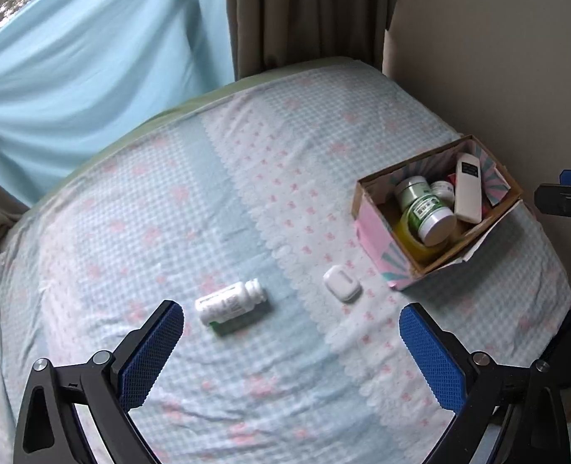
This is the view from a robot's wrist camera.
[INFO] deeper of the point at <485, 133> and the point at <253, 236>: the point at <485, 133>
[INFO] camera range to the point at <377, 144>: 20.9 inches
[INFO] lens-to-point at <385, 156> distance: 20.1 inches
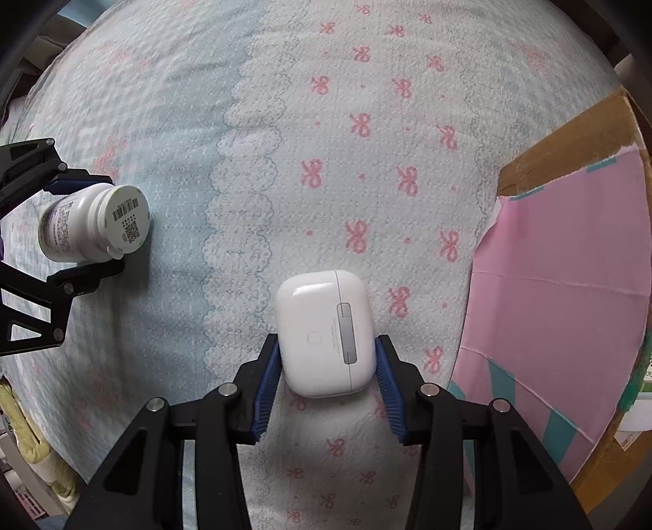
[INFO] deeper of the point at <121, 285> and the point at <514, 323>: the point at <121, 285>
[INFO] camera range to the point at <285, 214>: 4.7 inches
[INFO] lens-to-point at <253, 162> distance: 4.7 inches
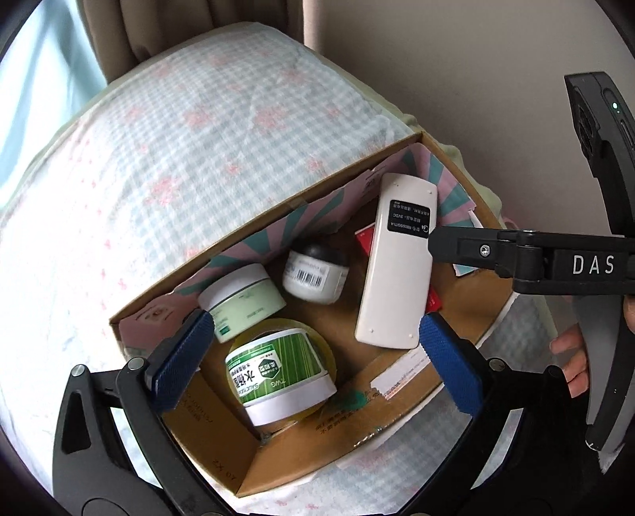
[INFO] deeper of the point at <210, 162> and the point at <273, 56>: the point at <273, 56>
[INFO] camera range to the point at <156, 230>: 9.6 inches
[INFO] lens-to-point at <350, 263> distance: 9.9 inches
